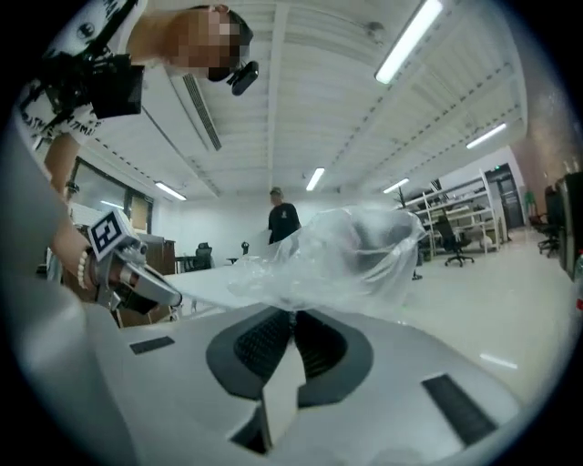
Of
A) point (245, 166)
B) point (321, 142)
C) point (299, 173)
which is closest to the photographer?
point (321, 142)

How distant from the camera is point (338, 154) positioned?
296.0 cm

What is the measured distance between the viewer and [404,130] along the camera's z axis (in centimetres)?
197.8

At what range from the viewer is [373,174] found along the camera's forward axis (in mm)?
3745

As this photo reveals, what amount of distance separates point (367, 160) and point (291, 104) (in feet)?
8.409

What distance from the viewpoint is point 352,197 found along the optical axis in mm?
4874

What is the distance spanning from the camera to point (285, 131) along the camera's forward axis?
2.182 meters

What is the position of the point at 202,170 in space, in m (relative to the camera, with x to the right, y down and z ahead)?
(-2.250, -1.506, 2.915)

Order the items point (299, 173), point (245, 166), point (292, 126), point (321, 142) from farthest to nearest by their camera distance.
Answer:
1. point (299, 173)
2. point (245, 166)
3. point (321, 142)
4. point (292, 126)

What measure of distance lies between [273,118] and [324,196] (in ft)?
11.068

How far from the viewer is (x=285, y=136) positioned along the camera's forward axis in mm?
2317

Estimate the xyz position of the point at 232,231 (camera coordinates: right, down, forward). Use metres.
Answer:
(-1.914, 0.023, 4.169)

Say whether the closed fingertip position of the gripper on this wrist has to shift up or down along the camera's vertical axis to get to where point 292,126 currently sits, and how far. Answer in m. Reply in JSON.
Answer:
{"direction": "up", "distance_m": 1.888}

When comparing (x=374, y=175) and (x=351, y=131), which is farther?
(x=374, y=175)

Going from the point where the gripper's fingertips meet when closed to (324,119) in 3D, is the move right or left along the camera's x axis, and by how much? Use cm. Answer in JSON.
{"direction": "right", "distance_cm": 55.0}

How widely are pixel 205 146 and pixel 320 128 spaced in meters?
2.051

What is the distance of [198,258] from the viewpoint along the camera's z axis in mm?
3274

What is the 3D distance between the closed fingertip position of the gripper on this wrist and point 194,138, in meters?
2.668

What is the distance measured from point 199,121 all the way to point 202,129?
0.621ft

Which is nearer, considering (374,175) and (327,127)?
(327,127)

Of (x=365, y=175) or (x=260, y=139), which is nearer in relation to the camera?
(x=260, y=139)

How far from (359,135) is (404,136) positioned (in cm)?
116.1

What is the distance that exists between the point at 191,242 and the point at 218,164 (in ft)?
8.868

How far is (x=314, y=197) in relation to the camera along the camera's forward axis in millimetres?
4695

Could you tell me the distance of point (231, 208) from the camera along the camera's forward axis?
4.267 m

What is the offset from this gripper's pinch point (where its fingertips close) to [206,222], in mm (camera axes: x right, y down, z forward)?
(-2828, -328, 3965)

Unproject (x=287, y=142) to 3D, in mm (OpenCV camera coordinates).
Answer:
(-111, -1771, 2474)
